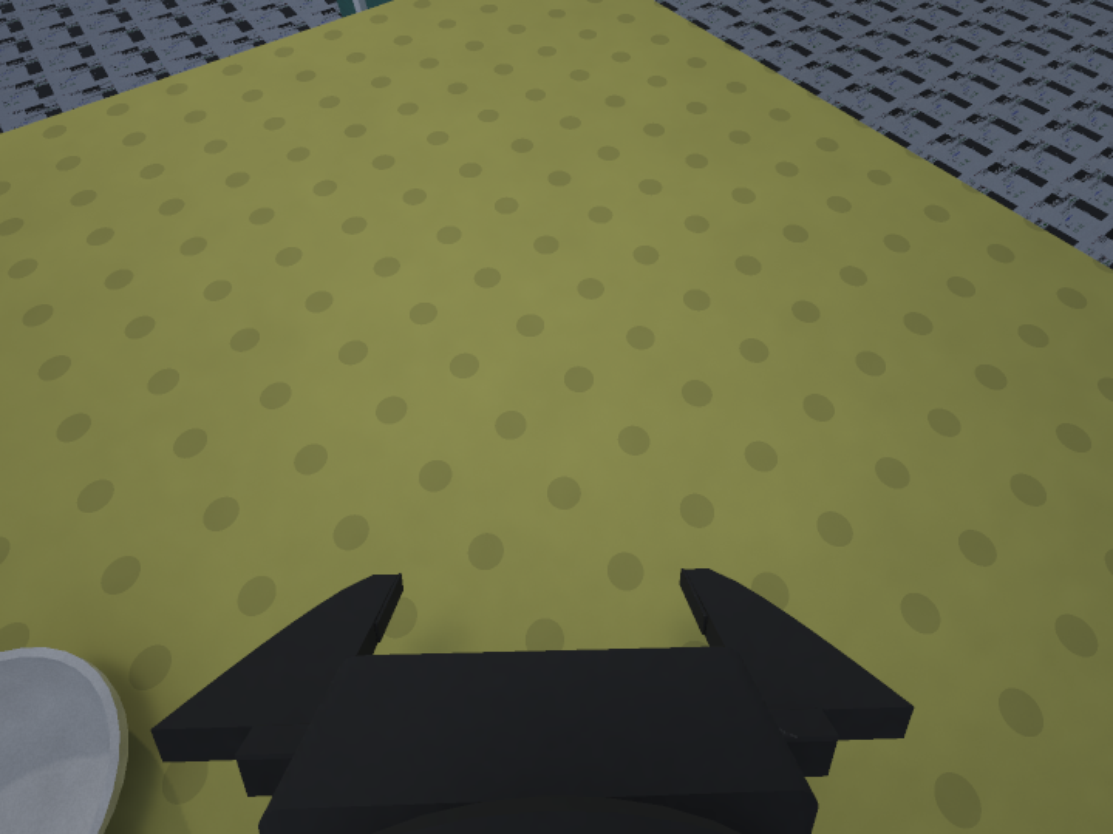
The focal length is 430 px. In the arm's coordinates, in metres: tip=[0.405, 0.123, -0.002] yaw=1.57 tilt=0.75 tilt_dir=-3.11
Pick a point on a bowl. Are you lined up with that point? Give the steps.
Bowl: pixel (57, 743)
Where the gripper would land if lowered vertically: (547, 591)
Error right in the image ≈ -0.177 m
Error up in the image ≈ -0.048 m
Image right, in the arm's axes = (cos(yaw), sin(yaw)) = (cos(1.57), sin(1.57)) = (0.001, 1.000)
Image up, in the arm's axes = (-sin(yaw), cos(yaw)) = (-1.000, 0.001)
Move = error right * image right + error up * image up = -0.177 * (0.001, 1.000) + (-0.048) * (-1.000, 0.001) = (0.048, -0.177) m
Goal = tip + move = (0.405, 0.123) + (0.048, -0.177) = (0.453, -0.054) m
Length of the move = sqrt(0.048^2 + (-0.177)^2) = 0.183 m
Lined up (within 0.02 m)? 0.183 >= 0.02, so no
